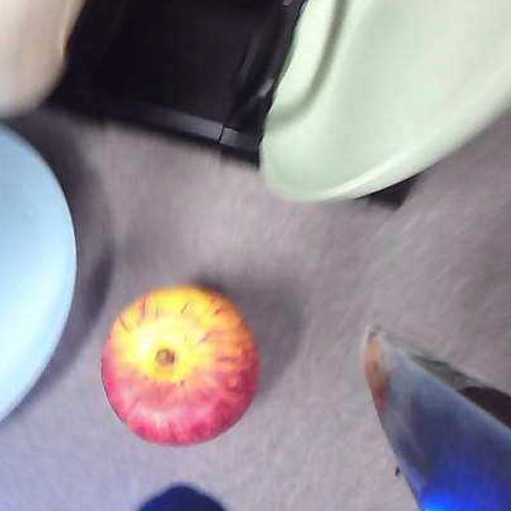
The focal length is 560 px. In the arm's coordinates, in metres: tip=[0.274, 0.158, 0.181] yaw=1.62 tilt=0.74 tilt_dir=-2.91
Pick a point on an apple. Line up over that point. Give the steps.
Apple: pixel (180, 368)
Spot straight below the gripper: (211, 383)
Gap right in the image ≈ -0.013 m
Gap up in the image ≈ 0.006 m
Image right, in the arm's axes = (cos(yaw), sin(yaw)) = (cos(1.62), sin(1.62)) = (-0.049, 0.999)
Image up, in the arm's axes = (-sin(yaw), cos(yaw)) = (-0.999, -0.049)
Move = gap right · image right + gap up · image up = -0.013 · (-0.049, 0.999) + 0.006 · (-0.999, -0.049) = (-0.005, -0.013) m
Goal = tip + move = (0.274, 0.158) + (-0.005, -0.013) = (0.269, 0.145) m
Length of the move = √((-0.005)² + (-0.013)²) = 0.014 m
Lined up to begin with (within 0.02 m)? 0.014 < 0.02, so yes
